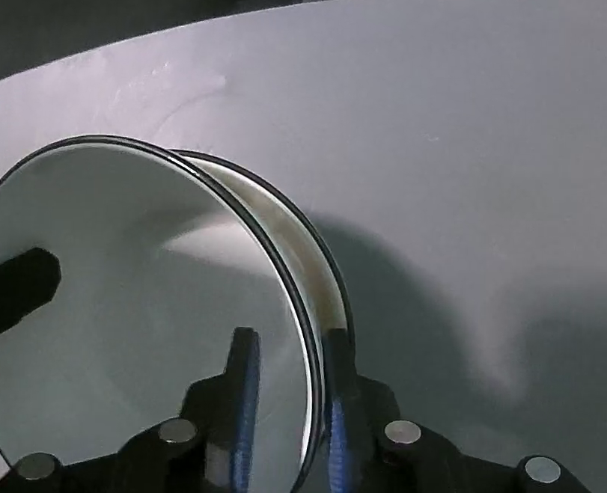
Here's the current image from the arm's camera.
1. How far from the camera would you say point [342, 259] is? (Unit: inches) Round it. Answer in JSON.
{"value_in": 7}
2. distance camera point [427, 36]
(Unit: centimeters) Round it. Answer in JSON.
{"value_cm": 17}
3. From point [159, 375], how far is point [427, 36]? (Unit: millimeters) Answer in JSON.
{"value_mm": 169}
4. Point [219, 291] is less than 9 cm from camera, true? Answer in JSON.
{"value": false}
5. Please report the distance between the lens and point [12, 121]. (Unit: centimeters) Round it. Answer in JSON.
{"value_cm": 19}
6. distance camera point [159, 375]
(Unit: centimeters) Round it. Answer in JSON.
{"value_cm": 17}
